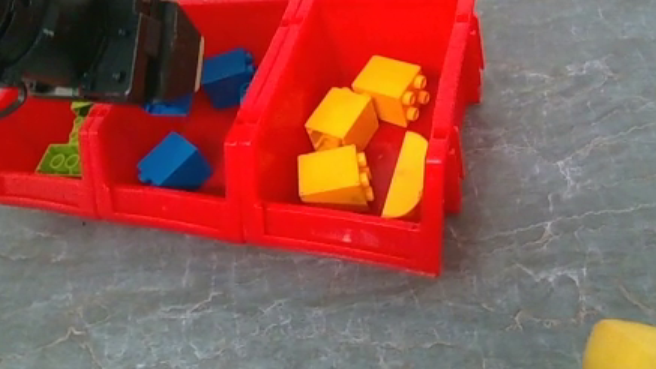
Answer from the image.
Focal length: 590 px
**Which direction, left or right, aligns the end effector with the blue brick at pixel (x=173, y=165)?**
Left.

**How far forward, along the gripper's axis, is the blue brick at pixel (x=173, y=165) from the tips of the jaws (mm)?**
298 mm.

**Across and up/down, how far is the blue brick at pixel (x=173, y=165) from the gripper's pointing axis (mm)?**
Left 83 mm, then down 136 mm.

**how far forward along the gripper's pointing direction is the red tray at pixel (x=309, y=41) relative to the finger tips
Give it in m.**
0.33 m.

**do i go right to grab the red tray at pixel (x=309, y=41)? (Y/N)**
Y.

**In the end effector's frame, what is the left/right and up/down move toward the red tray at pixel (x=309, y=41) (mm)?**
Right 15 mm, then down 53 mm.

